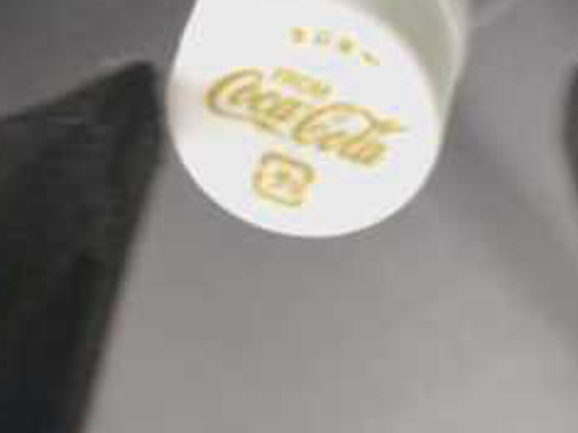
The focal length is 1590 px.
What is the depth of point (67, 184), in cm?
12.9
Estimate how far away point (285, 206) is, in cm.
17.2
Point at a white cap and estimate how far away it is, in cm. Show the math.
Position in the image: (324, 40)
Edges: (186, 24), (449, 103)
Apparent size = sqrt((449 - 186)^2 + (103 - 24)^2) = 275 px
True size: about 2.9 cm
Distance from the camera = focal length * true size / apparent size = 1590 * 2.9 / 275 = 16.8 cm
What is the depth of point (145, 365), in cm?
44.9
